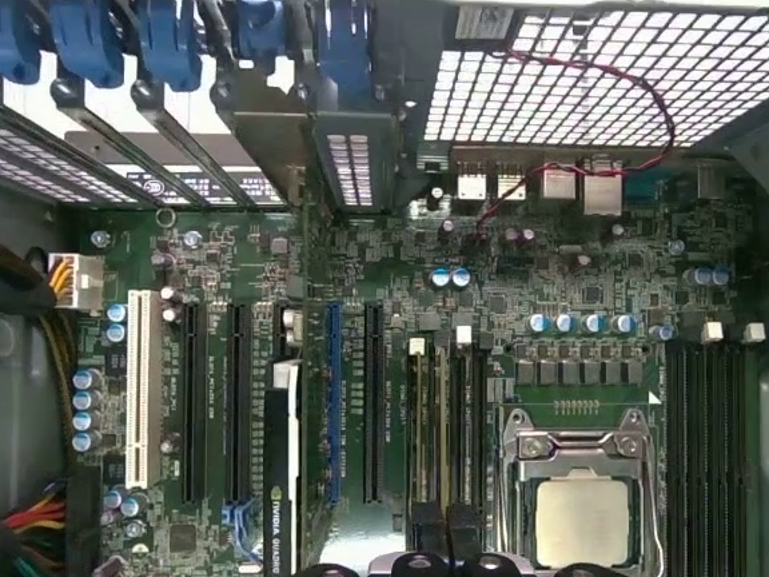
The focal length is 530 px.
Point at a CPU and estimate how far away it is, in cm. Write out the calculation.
Position in the image: (582, 521)
Edges: (536, 518), (629, 518)
Apparent size = 629 − 536 = 93 px
Physical size ≈ 4.4 cm
Distance from the camera = focal length × physical size / apparent size = 530 × 4.4 / 93 = 25.1 cm
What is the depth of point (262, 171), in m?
0.181
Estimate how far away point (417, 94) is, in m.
0.170
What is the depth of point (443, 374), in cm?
24.5
